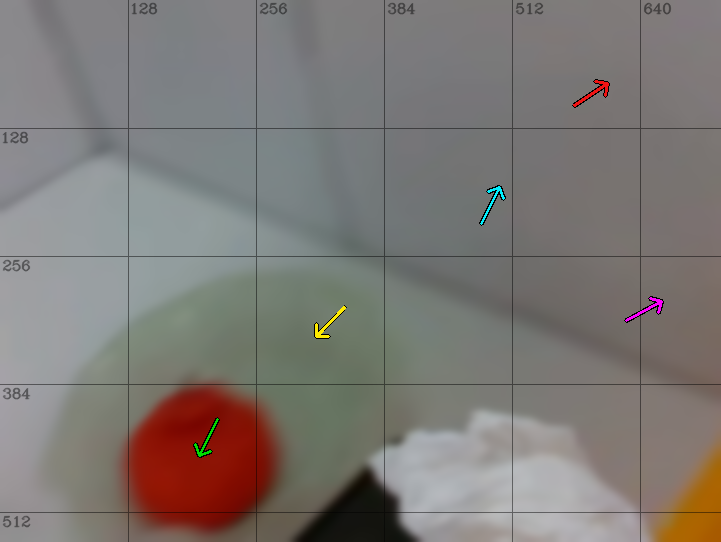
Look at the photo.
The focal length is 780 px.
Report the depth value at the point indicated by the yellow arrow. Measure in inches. 21.5
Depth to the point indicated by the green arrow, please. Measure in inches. 17.3
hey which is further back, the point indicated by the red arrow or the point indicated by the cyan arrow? point indicated by the cyan arrow
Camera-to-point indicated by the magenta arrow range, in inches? 18.5
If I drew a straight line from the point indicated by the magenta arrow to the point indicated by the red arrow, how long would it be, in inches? 5.5
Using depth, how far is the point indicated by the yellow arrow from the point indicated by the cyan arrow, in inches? 6.3
